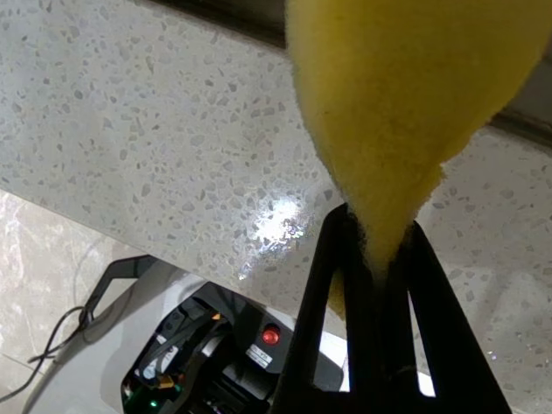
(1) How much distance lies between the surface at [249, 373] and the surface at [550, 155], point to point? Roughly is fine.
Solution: around 85 centimetres
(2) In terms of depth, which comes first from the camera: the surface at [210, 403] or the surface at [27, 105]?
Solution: the surface at [27, 105]
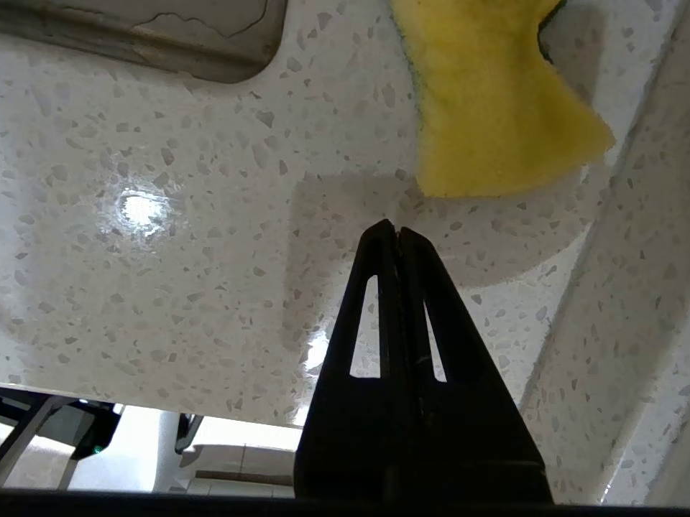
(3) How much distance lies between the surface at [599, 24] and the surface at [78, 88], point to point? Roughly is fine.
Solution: around 14 centimetres
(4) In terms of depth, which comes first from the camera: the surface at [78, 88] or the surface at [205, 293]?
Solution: the surface at [78, 88]
